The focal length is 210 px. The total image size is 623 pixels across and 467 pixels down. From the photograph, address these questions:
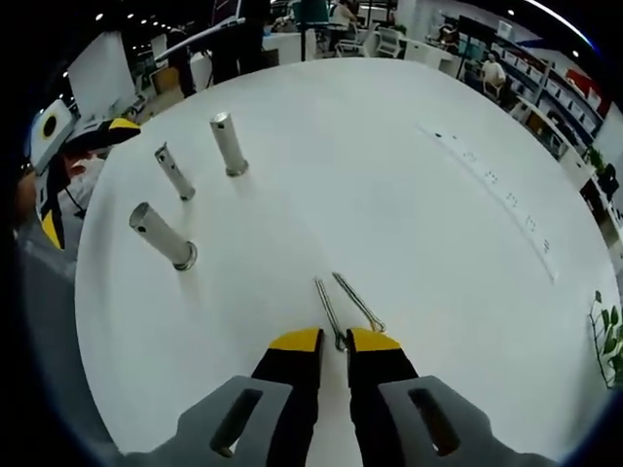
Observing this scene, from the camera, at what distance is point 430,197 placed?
17.8cm

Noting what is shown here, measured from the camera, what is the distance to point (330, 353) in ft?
0.38

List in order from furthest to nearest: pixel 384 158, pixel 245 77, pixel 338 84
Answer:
pixel 245 77 > pixel 338 84 > pixel 384 158

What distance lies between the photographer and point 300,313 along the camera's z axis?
12.8 cm

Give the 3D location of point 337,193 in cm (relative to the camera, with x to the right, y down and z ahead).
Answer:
(1.1, -3.9, 17.7)

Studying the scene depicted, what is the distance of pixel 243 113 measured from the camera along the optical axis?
0.26 m

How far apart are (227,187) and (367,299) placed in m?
0.16

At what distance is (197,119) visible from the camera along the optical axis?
0.27m

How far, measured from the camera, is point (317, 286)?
137 millimetres

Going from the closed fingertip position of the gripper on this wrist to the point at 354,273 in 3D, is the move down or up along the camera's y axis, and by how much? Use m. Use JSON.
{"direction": "up", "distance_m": 0.036}

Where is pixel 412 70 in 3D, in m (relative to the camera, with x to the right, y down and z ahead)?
(0.282, -0.541, 0.457)

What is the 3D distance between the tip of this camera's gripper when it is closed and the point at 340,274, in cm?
4.0

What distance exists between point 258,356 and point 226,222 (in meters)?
0.11

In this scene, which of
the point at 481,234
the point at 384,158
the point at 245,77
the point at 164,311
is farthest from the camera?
the point at 245,77

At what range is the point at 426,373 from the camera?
4.16 inches

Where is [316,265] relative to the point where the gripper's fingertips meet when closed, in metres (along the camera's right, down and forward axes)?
(-0.010, -0.042, 0.019)

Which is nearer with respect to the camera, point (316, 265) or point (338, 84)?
point (316, 265)

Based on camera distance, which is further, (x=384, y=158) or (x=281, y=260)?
(x=384, y=158)

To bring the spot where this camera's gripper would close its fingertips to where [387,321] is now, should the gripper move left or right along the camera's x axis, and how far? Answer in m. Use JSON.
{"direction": "right", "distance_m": 0.038}

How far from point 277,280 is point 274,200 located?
7.1 cm

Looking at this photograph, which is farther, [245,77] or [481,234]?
[245,77]

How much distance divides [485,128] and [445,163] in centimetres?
24.5

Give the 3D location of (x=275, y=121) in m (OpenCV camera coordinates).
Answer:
(-0.066, -0.157, 0.241)

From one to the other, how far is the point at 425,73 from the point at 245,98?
0.59 meters

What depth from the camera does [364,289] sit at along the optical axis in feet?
0.45

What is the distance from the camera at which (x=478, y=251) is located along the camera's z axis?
15.0 cm

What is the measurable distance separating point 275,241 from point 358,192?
8.3cm
